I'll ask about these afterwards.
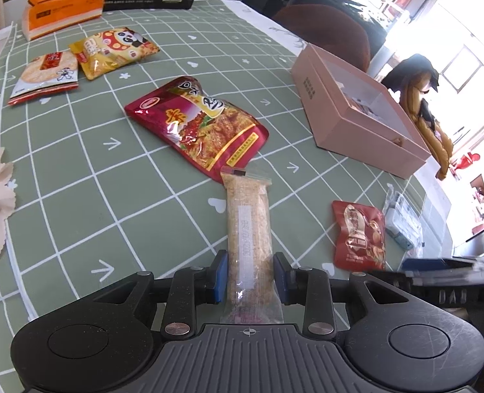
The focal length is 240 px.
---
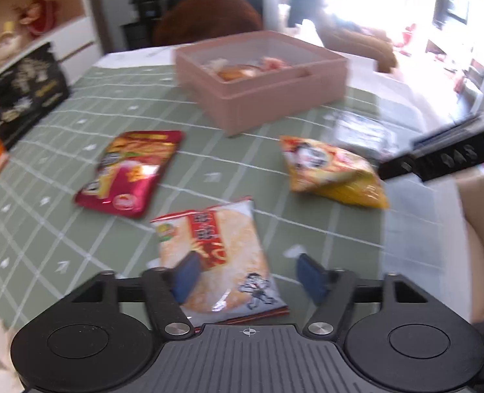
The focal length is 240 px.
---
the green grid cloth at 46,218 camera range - 0.22 metres
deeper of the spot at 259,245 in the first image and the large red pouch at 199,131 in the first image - the large red pouch at 199,131 in the first image
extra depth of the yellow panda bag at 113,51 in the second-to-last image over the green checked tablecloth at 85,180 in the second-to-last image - 0.07 metres
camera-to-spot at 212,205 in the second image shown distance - 0.22 metres
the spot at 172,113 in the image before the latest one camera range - 0.22 metres
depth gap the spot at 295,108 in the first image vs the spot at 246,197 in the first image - 0.15 metres
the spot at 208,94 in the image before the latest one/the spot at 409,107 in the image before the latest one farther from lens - the spot at 409,107 in the image before the latest one
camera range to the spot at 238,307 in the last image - 0.14 metres
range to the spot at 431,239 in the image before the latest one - 0.30 metres
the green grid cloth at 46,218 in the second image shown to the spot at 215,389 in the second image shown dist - 0.29 metres
